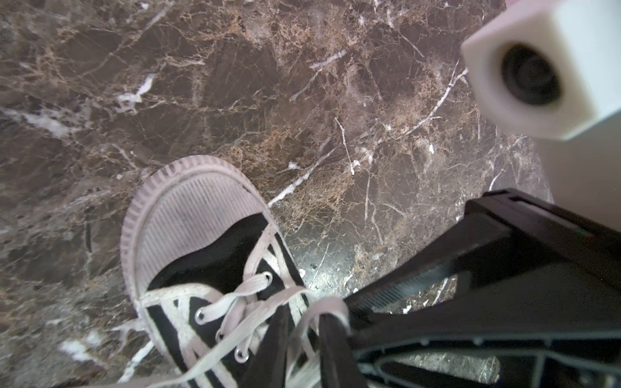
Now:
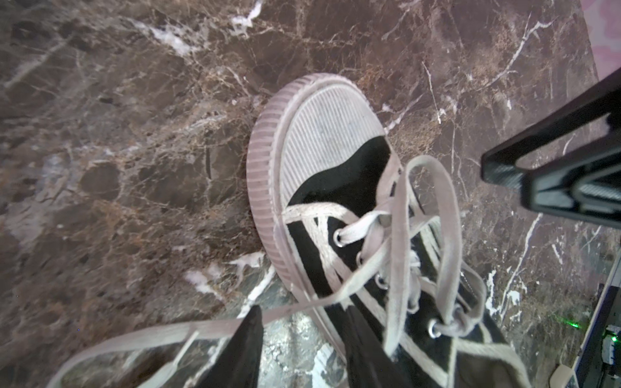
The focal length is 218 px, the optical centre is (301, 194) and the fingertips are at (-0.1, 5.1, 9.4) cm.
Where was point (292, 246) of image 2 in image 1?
[152, 327]
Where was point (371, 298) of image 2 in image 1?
[227, 372]
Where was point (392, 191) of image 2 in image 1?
[258, 269]
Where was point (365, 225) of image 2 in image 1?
[225, 305]
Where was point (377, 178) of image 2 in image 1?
[247, 255]
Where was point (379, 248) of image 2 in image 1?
[236, 327]
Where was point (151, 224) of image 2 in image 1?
[22, 303]
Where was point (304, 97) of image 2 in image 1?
[165, 191]
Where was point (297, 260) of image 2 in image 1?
[158, 339]
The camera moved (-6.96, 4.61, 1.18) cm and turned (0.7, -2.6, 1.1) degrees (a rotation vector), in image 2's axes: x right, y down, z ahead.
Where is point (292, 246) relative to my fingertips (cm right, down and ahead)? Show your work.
In image 1: (152, 327)
Lens distortion: small
Without the rotation = (152, 327) rotated by (-0.7, 2.6, -1.1) degrees = (168, 329)
Shift in x = 168 - 292 = -124 px
Pixels from centre = 168 - 301 = -133 px
Depth = (focal length * move right - pixels from centre * move ahead) / shift = (218 * (-6.96) - (-133) * 1.18) / (-124) = (-1517.28 - (-156.94)) / (-124) = -1360.34 / (-124) = 11.0 cm
Right of the camera = (x - centre x) * depth / focal length = (292 - 301) * 11.0 / 218 = -0.5 cm
Down from the camera = (y - centre y) * depth / focal length = (246 - 194) * 11.0 / 218 = 2.6 cm
Offset = (right, down, depth) - fingertips = (-0.5, 2.6, 11.0) - (-0.1, 5.1, 9.4) = (-0.4, -2.5, 1.6) cm
Would closing now pinch that exact spot? no
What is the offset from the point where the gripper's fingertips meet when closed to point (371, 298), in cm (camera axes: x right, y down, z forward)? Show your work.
In image 1: (227, 372)
Lens distortion: small
Without the rotation = (227, 372) rotated by (-0.7, 2.6, -1.1) degrees = (241, 375)
Shift in x = 241 - 371 = -130 px
Pixels from centre = 241 - 301 = -60 px
Depth = (focal length * move right - pixels from centre * move ahead) / shift = (218 * (-6.96) - (-60) * 1.18) / (-130) = (-1517.28 - (-70.8)) / (-130) = -1446.48 / (-130) = 11.1 cm
Right of the camera: about 3.6 cm
Down from the camera: about 5.0 cm
Offset = (right, down, depth) - fingertips = (3.6, 5.0, 11.1) - (-0.1, 5.1, 9.4) = (3.7, -0.1, 1.7) cm
Would closing now pinch that exact spot? no
